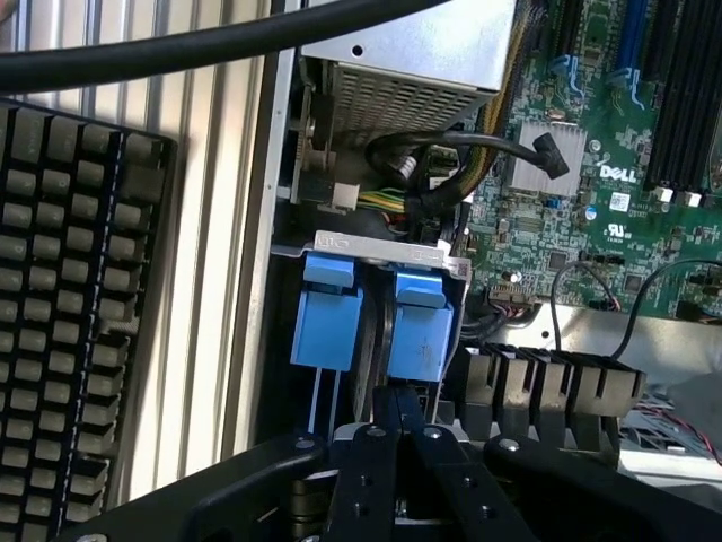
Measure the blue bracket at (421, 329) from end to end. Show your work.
Real span ≈ 3.9 cm
Edges: (418, 379), (426, 271)
Span in pixels = √((426 - 418)² + (379 - 271)²) = 108 px
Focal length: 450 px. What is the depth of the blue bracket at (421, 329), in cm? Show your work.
Depth = focal length · real span / span in pixels = 450 · 3.9 / 108 = 16.2 cm
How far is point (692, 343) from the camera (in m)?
0.334
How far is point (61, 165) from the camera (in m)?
0.255
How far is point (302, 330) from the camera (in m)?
0.151
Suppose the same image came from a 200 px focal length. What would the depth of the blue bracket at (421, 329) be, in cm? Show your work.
Depth = focal length · real span / span in pixels = 200 · 3.9 / 108 = 7.2 cm
